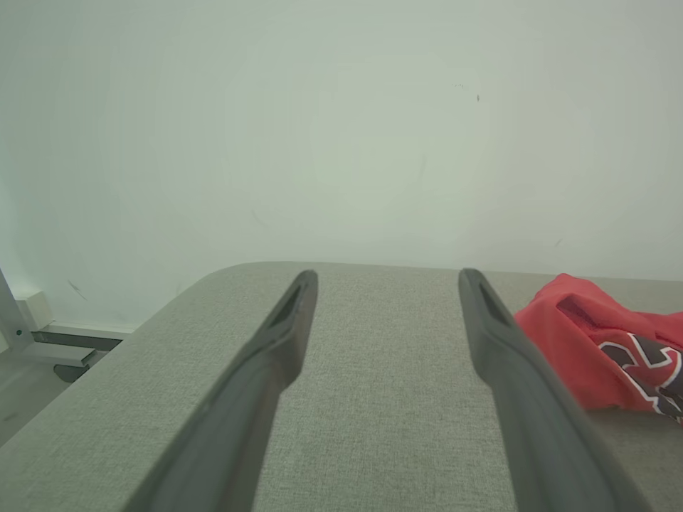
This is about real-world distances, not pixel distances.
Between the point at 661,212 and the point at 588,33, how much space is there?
1.122ft

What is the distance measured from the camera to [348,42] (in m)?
0.577

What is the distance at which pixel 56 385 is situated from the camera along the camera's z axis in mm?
832

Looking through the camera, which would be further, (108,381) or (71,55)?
(71,55)

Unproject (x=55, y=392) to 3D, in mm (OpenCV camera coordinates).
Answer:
(-645, 310, 817)

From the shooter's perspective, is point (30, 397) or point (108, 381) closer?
point (108, 381)

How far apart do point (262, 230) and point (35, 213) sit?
1.708 ft

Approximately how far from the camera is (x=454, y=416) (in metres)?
0.253

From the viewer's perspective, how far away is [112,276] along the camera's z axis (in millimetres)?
830

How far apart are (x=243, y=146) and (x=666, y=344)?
0.669 meters

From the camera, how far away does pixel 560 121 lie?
0.548 m

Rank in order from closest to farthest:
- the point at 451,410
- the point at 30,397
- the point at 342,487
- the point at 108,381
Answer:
the point at 342,487 < the point at 451,410 < the point at 108,381 < the point at 30,397

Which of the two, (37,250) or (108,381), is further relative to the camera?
(37,250)

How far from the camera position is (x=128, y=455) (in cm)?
25.7

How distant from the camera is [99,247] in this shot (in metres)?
0.809

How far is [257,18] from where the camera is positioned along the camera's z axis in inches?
23.38

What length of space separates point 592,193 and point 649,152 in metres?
0.112

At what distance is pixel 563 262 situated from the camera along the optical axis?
62.5 cm

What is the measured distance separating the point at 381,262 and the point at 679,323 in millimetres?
503

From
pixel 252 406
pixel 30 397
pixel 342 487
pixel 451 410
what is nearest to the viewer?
pixel 252 406

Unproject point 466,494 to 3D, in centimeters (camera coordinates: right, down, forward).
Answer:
(7.9, 15.3, 20.4)

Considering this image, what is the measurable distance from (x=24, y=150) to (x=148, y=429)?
78.2 centimetres

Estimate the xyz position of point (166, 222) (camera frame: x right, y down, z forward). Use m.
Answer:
(-0.358, -0.069, 0.756)
